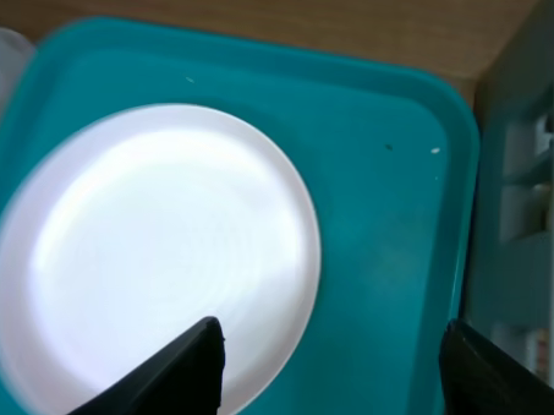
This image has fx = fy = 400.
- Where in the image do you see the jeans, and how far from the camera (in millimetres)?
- I can't find the jeans in this picture.
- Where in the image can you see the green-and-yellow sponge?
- I can't tell, because I don't see any green-and-yellow sponge.
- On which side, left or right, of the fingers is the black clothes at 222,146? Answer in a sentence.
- I'd need a view that shows the black clothes, and this one doesn't.
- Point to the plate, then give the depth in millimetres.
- 152,257, 249 millimetres
